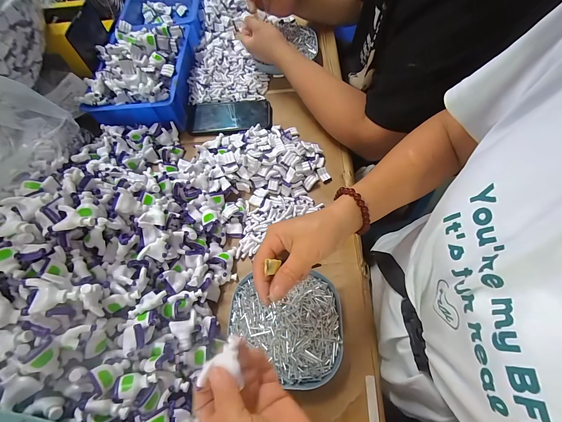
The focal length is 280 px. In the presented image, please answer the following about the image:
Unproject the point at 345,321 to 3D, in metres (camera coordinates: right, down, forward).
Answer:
(0.088, 0.149, 0.373)

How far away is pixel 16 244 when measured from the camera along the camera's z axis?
0.972 ft

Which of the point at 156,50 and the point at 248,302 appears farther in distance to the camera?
the point at 156,50

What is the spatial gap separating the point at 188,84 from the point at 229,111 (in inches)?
5.39

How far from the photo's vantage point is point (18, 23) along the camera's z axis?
444 millimetres

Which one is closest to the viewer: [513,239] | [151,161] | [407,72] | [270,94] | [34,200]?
[513,239]

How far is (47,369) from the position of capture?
26.6cm

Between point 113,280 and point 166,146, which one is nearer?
point 113,280

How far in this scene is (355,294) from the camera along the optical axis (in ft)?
1.270

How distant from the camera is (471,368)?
19.4cm

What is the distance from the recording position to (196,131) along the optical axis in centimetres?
55.1

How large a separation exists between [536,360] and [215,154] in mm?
491

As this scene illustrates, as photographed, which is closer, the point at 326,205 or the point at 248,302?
the point at 248,302

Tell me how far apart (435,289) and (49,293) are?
36.8 cm

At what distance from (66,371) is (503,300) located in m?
0.394

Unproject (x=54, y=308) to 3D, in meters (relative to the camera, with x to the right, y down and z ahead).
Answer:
(-0.230, 0.099, 0.280)

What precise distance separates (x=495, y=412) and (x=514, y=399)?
23 millimetres

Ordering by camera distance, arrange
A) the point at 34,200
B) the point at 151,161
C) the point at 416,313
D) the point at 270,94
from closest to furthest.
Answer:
the point at 416,313, the point at 34,200, the point at 151,161, the point at 270,94

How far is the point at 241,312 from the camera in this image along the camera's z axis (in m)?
0.356

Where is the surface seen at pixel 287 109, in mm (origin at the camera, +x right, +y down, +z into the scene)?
(14, -205, 558)

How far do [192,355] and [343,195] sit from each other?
0.865 feet

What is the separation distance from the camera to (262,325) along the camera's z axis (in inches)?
13.44

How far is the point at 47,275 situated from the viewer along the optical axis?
281mm
